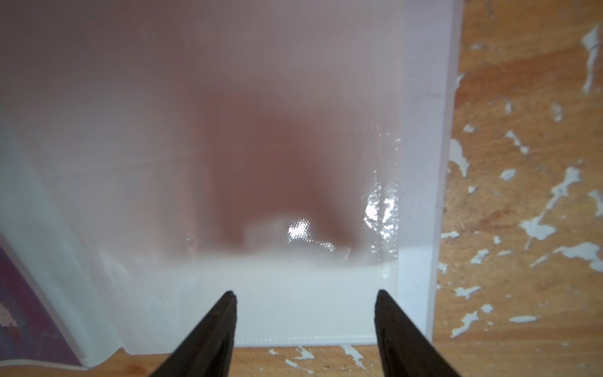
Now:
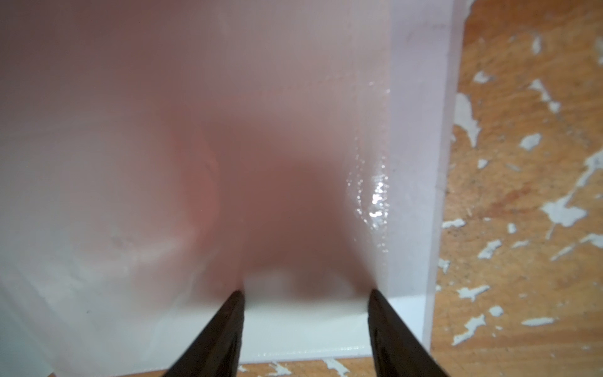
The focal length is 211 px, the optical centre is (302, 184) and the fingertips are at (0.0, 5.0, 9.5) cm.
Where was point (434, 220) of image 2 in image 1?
[435, 231]
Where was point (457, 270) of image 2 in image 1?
[453, 273]
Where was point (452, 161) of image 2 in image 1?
[448, 187]
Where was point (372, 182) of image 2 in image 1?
[386, 203]
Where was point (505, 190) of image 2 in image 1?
[490, 210]
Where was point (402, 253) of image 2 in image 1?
[409, 257]
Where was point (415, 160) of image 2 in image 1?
[419, 186]
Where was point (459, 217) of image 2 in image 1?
[454, 230]
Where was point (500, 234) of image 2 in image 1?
[488, 244]
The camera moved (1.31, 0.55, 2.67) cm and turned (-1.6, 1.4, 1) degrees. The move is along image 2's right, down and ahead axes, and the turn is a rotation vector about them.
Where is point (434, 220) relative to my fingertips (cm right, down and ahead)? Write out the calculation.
In image 1: (435, 231)
Lens distortion: small
Without the rotation = (435, 231) rotated by (1.6, -1.4, -1) degrees = (428, 222)
Disparity in x = 428 − 434 = -6 px, too small to triangulate
Depth ≈ 8.6 cm
Right of the camera = (x − centre x) × depth ÷ focal length = (434 − 302) × 8.6 ÷ 211 = 5.4 cm
Down from the camera = (y − centre y) × depth ÷ focal length = (220 − 184) × 8.6 ÷ 211 = 1.5 cm
Offset = (right, down, depth) − fingertips = (5.4, 1.5, 8.6) − (0.0, 5.0, 9.5) = (5.4, -3.5, -0.9) cm
Between the fingers? no
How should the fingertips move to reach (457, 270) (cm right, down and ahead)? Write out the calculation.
In image 1: (453, 273)
Lens distortion: small
Without the rotation = (453, 273) rotated by (1.6, -1.4, -1) degrees = (445, 262)
Disparity in x = 445 − 457 = -12 px
Pixels from centre = 445 − 302 = 143 px
Depth = (focal length × move right − pixels from centre × move ahead) ÷ disparity = (211 × 1.31 − 143 × 2.67) ÷ (-12) = (276.41 − 381.81) ÷ (-12) = -105.4 ÷ (-12) = 8.8 cm
Right of the camera ≈ 6.5 cm
Down from the camera ≈ 3.4 cm
Offset = (right, down, depth) − fingertips = (6.5, 3.4, 8.8) − (0.0, 5.0, 9.5) = (6.5, -1.6, -0.7) cm
Between the fingers? no
